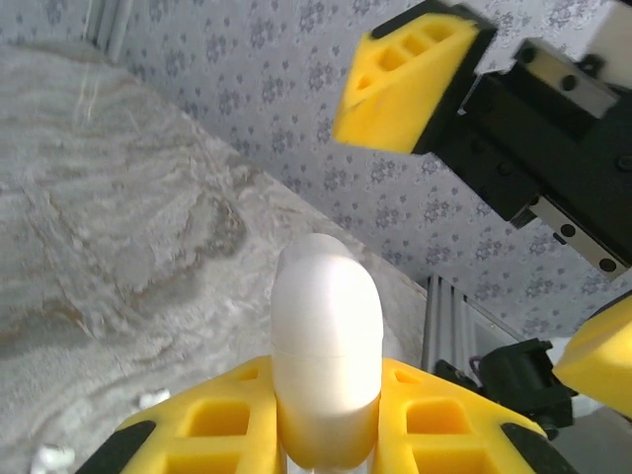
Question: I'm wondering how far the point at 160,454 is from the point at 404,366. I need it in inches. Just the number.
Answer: 2.0

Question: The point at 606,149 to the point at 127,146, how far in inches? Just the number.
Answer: 20.5

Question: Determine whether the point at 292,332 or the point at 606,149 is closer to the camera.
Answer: point at 292,332

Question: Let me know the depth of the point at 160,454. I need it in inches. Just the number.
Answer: 2.3

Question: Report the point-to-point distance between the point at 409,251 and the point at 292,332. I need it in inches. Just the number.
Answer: 26.8

